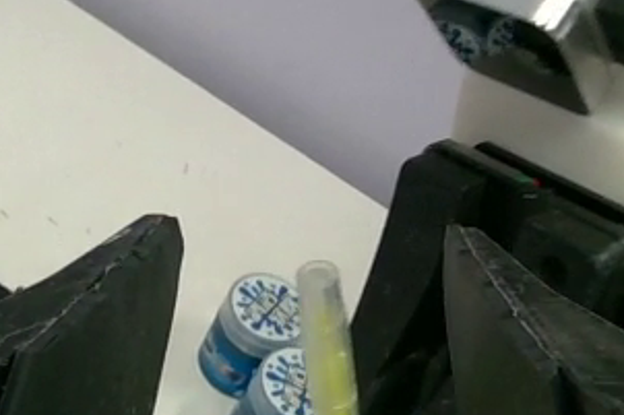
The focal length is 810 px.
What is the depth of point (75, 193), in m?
0.680
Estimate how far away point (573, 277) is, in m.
0.176
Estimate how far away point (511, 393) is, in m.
0.092
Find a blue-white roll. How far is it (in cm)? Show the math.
Location: (253, 325)
Endpoints: (221, 305), (270, 353)
Span in pixels = sqrt((270 - 221)^2 + (353 - 305)^2) = 69 px
True span ≈ 4.8 cm
Depth = focal length * true span / span in pixels = 810 * 4.8 / 69 = 56.3 cm
